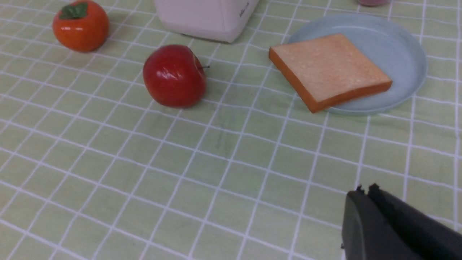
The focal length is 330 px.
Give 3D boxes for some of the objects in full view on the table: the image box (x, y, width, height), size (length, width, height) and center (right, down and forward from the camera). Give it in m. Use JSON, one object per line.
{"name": "red apple", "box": [143, 44, 63, 64], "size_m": [0.073, 0.058, 0.077], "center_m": [-0.069, -0.059, 0.435]}

